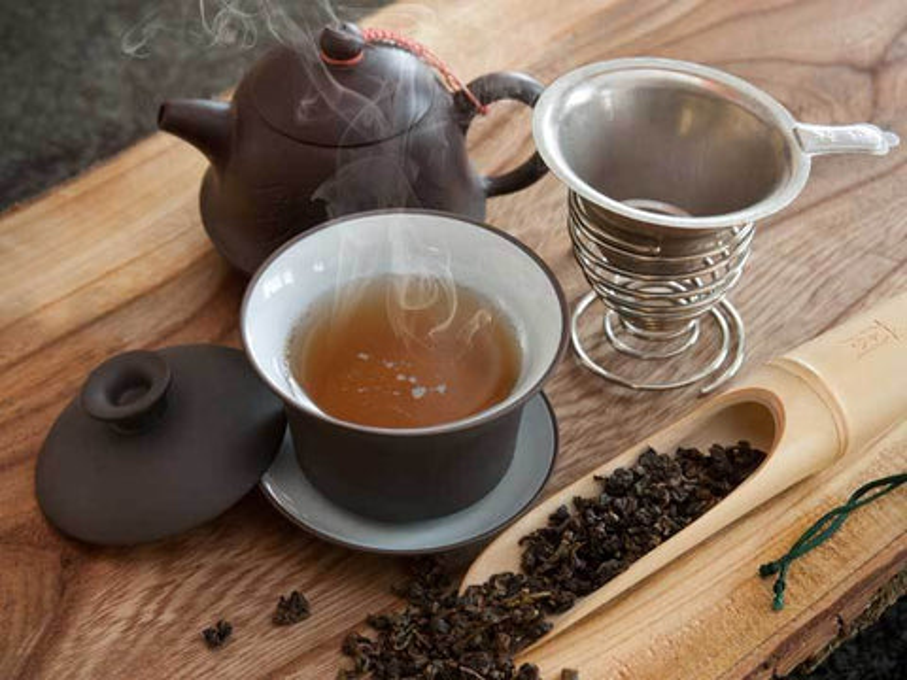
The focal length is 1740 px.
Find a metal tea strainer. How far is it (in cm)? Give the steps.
Pixel: (673, 199)
Endpoints: (647, 388), (688, 63)
Apparent size = sqrt((688 - 647)^2 + (388 - 63)^2) = 328 px
Physical size: about 10.9 cm
Distance = focal length * physical size / apparent size = 1740 * 10.9 / 328 = 57.8 cm
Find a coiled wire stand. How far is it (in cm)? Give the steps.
Pixel: (658, 291)
Endpoints: (569, 193), (735, 373)
Apparent size = sqrt((735 - 569)^2 + (373 - 193)^2) = 245 px
Physical size: about 8.1 cm
Distance = focal length * physical size / apparent size = 1740 * 8.1 / 245 = 57.5 cm
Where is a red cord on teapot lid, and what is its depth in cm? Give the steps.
Pixel: (418, 53)
Endpoints: (322, 51), (486, 106)
Apparent size = sqrt((486 - 322)^2 + (106 - 51)^2) = 173 px
Physical size: about 5.9 cm
Distance = focal length * physical size / apparent size = 1740 * 5.9 / 173 = 59.3 cm
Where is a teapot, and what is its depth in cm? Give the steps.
Pixel: (339, 138)
Endpoints: (210, 165), (535, 101)
Apparent size = sqrt((535 - 210)^2 + (165 - 101)^2) = 331 px
Physical size: about 11.0 cm
Distance = focal length * physical size / apparent size = 1740 * 11.0 / 331 = 57.8 cm
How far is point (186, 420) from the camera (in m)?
0.54
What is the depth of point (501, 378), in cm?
53.3
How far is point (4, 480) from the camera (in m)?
0.55
